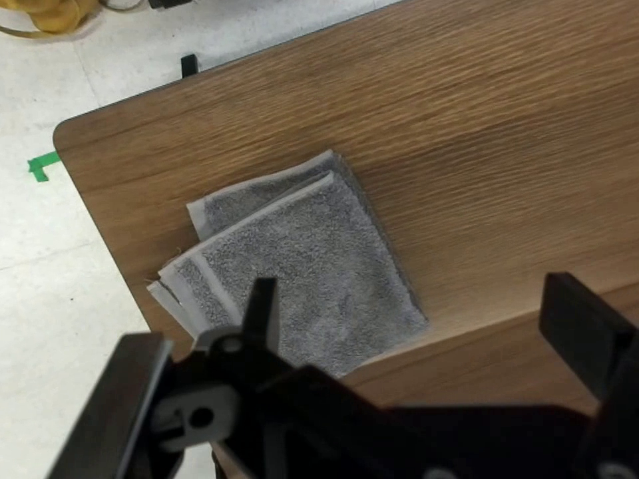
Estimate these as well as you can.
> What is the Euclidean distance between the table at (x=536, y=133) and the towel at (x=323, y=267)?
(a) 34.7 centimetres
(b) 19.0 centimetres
b
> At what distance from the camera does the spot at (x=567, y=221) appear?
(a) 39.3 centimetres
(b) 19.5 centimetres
a
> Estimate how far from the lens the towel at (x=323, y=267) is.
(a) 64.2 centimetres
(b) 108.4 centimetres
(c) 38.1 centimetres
c
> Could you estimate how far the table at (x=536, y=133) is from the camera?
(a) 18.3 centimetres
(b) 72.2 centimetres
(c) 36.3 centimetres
c
